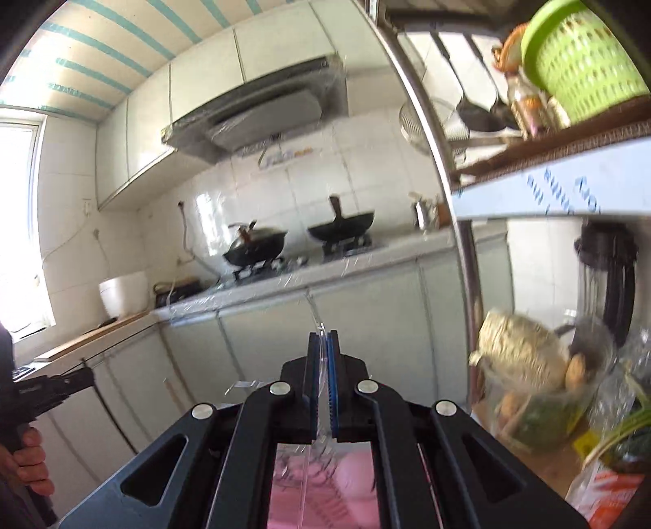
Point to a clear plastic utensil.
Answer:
[313,448]

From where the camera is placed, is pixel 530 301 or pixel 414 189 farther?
pixel 414 189

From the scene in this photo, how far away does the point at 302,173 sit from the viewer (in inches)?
52.57

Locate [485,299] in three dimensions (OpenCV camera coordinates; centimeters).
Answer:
(59.7, 8.4, 79.0)

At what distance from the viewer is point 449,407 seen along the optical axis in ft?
0.215

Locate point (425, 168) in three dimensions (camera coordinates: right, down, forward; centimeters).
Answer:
(56.9, -61.1, 123.5)

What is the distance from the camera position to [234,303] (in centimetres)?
91.0

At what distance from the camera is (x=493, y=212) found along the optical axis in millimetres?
223

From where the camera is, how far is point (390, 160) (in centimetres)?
125.9

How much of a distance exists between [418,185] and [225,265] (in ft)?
4.092

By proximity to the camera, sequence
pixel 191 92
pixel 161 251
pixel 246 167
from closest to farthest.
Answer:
1. pixel 191 92
2. pixel 246 167
3. pixel 161 251

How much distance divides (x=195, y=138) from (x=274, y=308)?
3.313 ft

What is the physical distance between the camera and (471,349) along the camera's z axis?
37.6 centimetres

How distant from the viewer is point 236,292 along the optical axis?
35.40 inches

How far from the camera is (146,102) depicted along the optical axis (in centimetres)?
94.8

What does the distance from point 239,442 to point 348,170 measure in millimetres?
1409

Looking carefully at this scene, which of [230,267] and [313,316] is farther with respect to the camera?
[230,267]

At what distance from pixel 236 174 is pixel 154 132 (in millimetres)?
597
